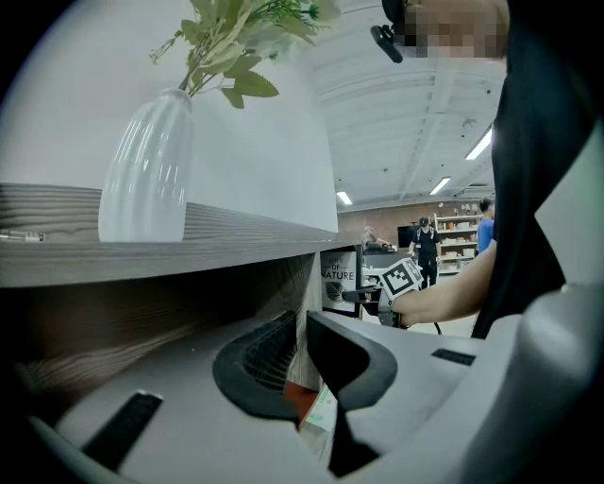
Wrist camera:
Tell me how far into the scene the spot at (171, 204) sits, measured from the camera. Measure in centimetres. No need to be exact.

~13 centimeters

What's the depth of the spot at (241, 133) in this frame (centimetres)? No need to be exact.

~22 centimeters

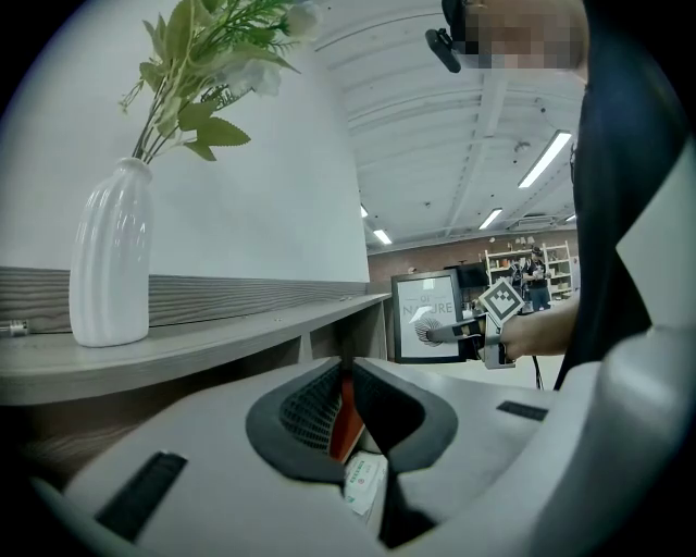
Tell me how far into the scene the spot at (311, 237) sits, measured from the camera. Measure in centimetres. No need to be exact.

~39 centimeters

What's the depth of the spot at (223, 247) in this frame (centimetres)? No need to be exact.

~19 centimeters

